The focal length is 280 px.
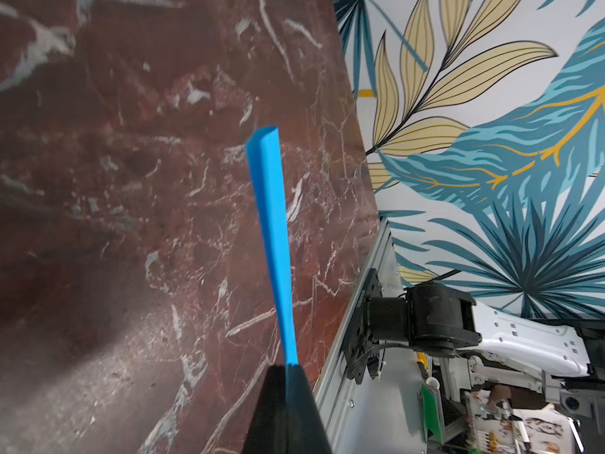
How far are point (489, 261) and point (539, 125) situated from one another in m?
0.292

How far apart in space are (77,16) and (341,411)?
439 millimetres

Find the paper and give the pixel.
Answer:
(272, 228)

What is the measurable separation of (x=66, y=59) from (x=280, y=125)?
212 millimetres

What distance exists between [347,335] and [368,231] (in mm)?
240

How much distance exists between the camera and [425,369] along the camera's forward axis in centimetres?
85.2

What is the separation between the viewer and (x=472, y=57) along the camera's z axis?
1.821 ft

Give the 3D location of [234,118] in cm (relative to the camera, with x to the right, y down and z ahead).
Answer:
(-6.3, -9.3, 24.8)

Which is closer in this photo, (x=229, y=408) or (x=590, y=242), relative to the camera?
(x=229, y=408)

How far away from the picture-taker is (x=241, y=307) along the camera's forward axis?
0.235 meters

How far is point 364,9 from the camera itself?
0.590m

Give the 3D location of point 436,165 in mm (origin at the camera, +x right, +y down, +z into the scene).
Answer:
(302, -132, 657)

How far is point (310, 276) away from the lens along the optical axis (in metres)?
0.347

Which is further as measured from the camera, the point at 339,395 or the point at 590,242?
the point at 590,242

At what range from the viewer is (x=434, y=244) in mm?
735

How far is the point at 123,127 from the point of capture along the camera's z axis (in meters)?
0.158

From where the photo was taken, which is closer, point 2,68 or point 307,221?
point 2,68

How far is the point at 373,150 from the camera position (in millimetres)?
698
